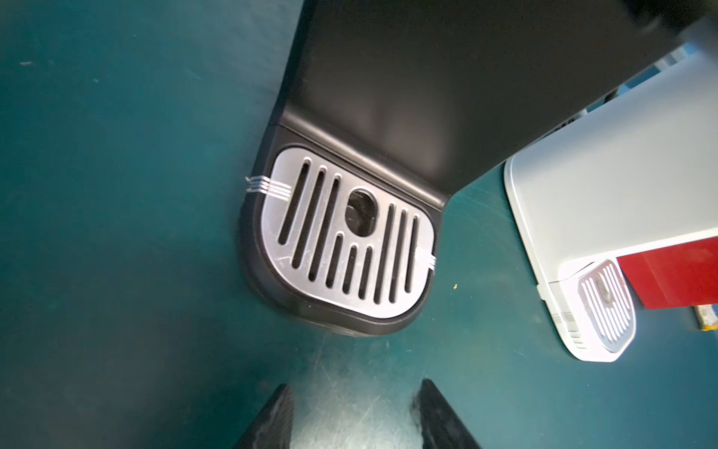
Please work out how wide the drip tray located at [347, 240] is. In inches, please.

2.7

